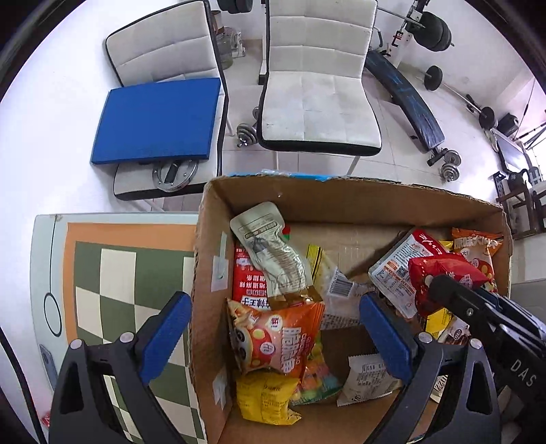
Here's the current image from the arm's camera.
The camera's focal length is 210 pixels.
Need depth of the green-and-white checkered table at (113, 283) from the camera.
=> Estimated at 22.6 centimetres.
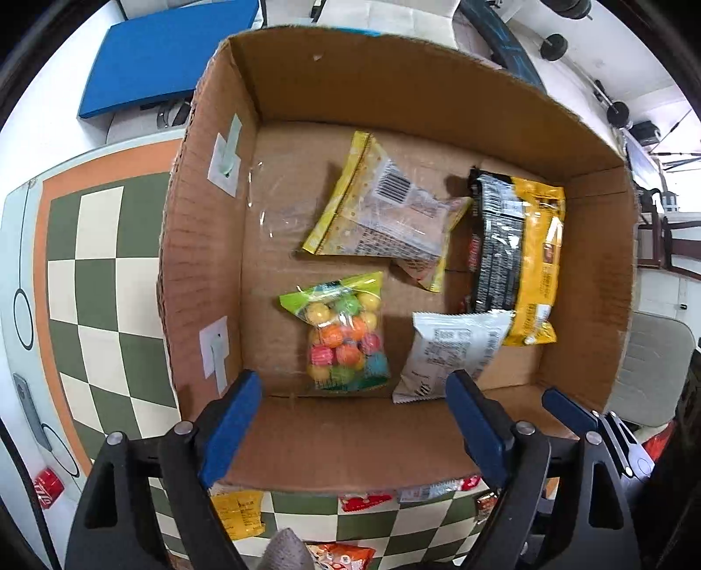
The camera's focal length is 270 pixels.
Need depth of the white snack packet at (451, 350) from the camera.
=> Estimated at 17.7 centimetres.
